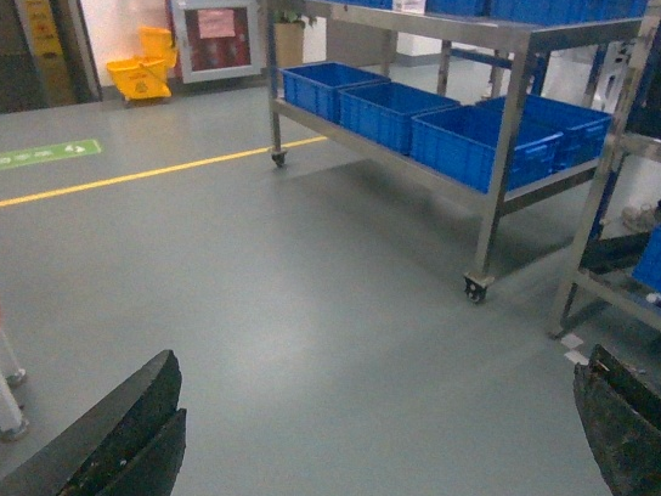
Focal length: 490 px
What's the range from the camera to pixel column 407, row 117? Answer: 182.4 centimeters, roughly.
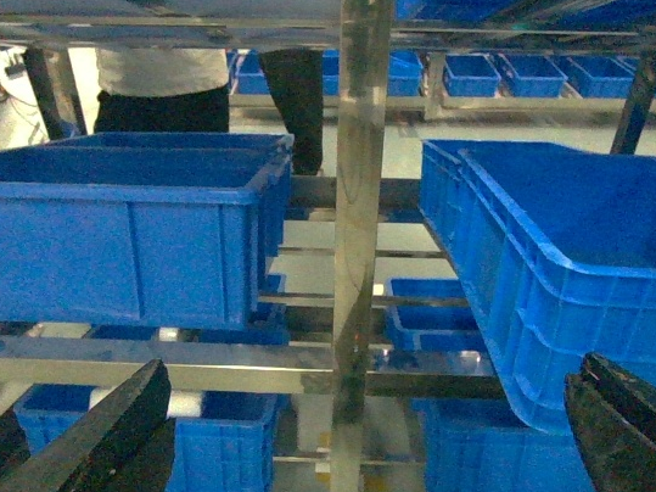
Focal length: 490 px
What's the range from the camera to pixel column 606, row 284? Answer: 36.5 centimeters, roughly.
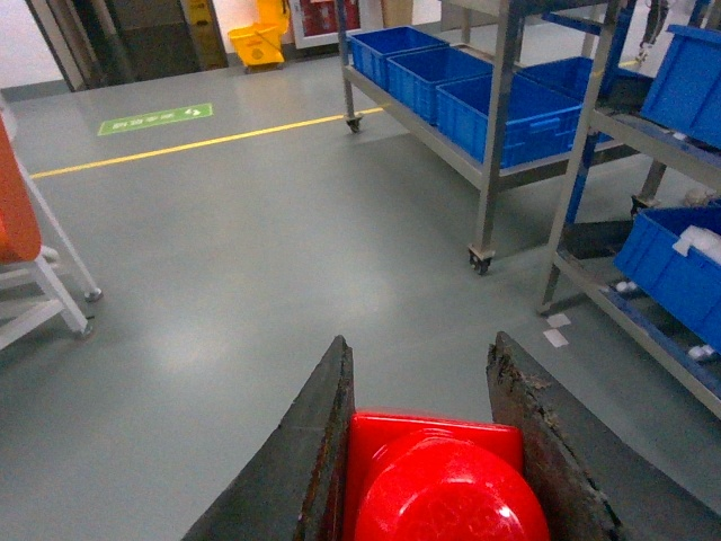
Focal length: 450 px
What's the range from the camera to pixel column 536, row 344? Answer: 140.2 centimeters, roughly.
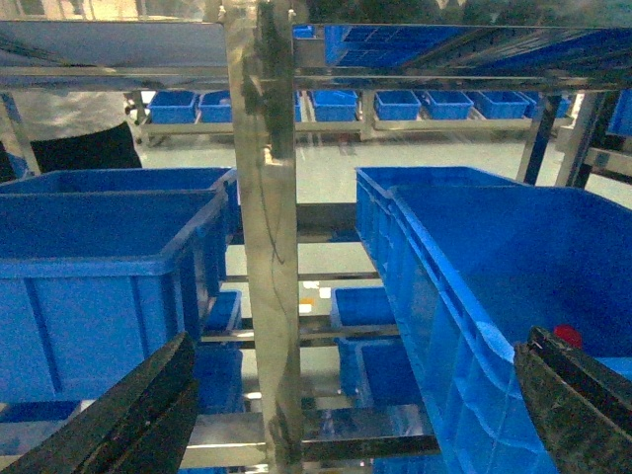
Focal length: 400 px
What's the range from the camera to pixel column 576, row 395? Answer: 7.7 centimeters, roughly.
